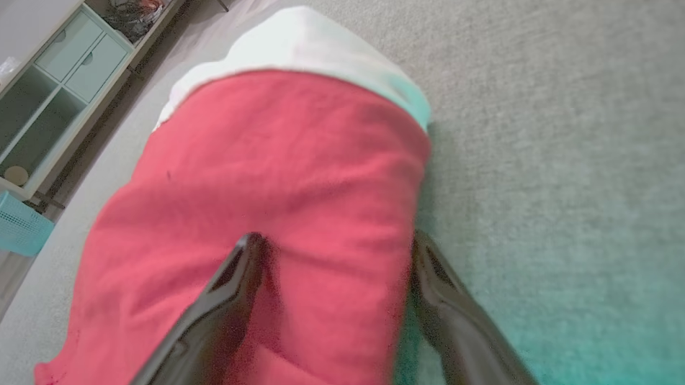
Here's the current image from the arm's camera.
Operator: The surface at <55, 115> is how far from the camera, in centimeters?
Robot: The depth is 175.2 centimeters.
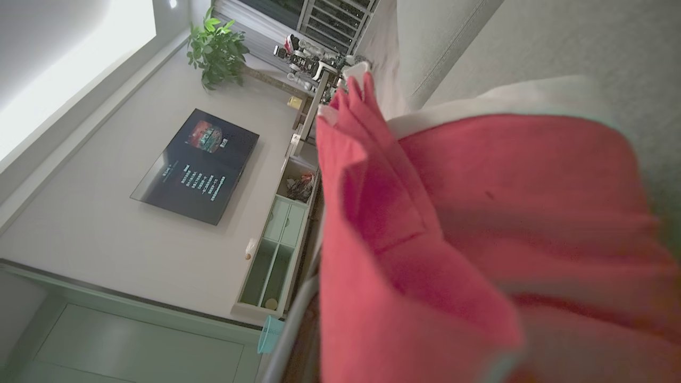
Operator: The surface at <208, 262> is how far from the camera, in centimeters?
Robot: The depth is 229.7 centimeters.
